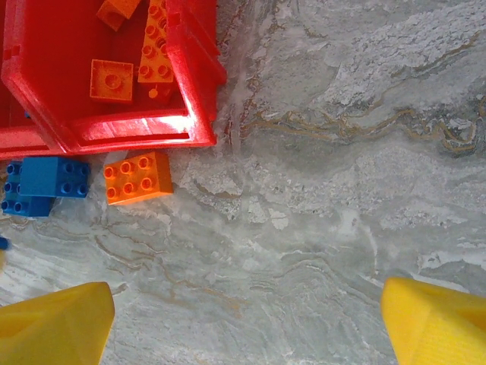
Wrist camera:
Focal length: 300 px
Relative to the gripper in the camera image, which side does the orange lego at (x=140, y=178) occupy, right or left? left
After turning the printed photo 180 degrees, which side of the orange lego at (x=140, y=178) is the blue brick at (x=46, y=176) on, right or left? right
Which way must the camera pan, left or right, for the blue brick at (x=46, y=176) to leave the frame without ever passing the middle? right
